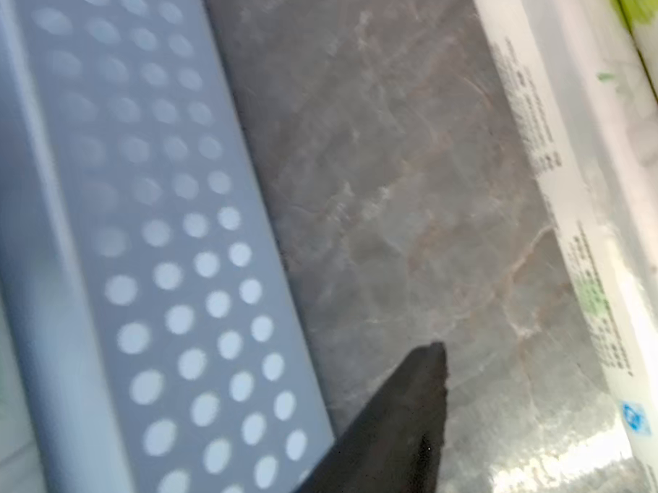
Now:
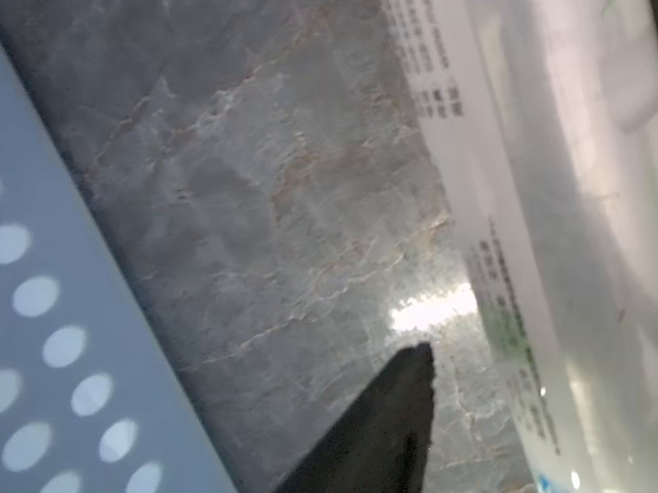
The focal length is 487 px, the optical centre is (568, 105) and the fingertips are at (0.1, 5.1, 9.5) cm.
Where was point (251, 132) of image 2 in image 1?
[399, 213]
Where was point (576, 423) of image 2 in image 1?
[638, 350]
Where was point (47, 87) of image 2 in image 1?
[274, 195]
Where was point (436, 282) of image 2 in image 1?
[517, 313]
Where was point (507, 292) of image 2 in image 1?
[591, 265]
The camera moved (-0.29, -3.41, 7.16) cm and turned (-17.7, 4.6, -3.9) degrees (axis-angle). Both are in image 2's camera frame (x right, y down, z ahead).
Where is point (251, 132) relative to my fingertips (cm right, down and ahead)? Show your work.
Match in image 1: (399, 213)
Lens distortion: small
With the camera's turn undone = (399, 213) rotated by (17.7, -4.6, 3.9) degrees = (355, 48)
Disparity in x = 355 - 251 = 104 px
Pixels from centre = 355 - 568 = -213 px
Depth = (focal length × move right - pixels from centre × move ahead) / disparity = (487 × (-0.29) - (-213) × 7.16) / 104 = (-141.23 - (-1525.08)) / 104 = 1383.85 / 104 = 13.3 cm
Right of the camera = (x - centre x) × depth / focal length = (251 - 568) × 13.3 / 487 = -8.7 cm
Down from the camera = (y - centre y) × depth / focal length = (132 - 105) × 13.3 / 487 = 0.7 cm
From the fingertips = (right, down, depth) - fingertips = (-8.7, 0.7, 13.3) - (0.1, 5.1, 9.5) = (-8.8, -4.4, 3.8) cm
Between the fingers? no
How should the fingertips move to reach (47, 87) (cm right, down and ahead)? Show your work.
Match in image 1: (274, 195)
Lens distortion: small
With the camera's turn undone = (274, 195) rotated by (17.7, -4.6, 3.9) degrees = (218, 21)
Disparity in x = 218 - 47 = 171 px
Pixels from centre = 218 - 568 = -350 px
Depth = (focal length × move right - pixels from centre × move ahead) / disparity = (487 × (-0.29) - (-350) × 7.16) / 171 = (-141.23 - (-2506)) / 171 = 2364.77 / 171 = 13.8 cm
Right of the camera = (x - centre x) × depth / focal length = (47 - 568) × 13.8 / 487 = -14.8 cm
Down from the camera = (y - centre y) × depth / focal length = (87 - 105) × 13.8 / 487 = -0.5 cm
From the fingertips = (right, down, depth) - fingertips = (-14.8, -0.5, 13.8) - (0.1, 5.1, 9.5) = (-14.9, -5.6, 4.3) cm
Between the fingers? no
